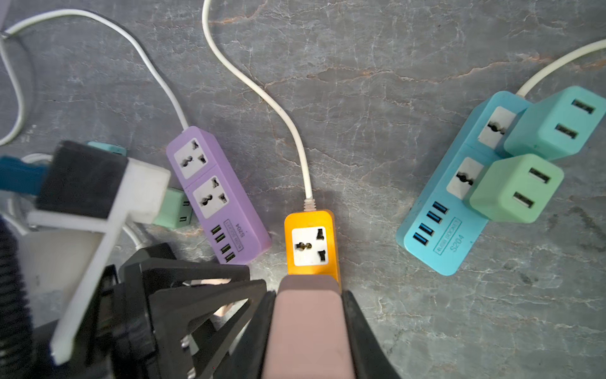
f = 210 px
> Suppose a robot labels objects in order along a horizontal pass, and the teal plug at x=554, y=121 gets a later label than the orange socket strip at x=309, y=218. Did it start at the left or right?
left
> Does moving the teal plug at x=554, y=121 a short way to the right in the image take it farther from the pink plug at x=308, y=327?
yes
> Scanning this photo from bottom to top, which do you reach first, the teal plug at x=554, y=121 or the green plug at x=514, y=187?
the green plug
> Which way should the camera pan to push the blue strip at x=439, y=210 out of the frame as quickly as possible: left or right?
left
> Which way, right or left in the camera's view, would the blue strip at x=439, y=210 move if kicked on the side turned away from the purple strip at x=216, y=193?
left
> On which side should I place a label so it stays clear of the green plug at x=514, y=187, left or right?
left
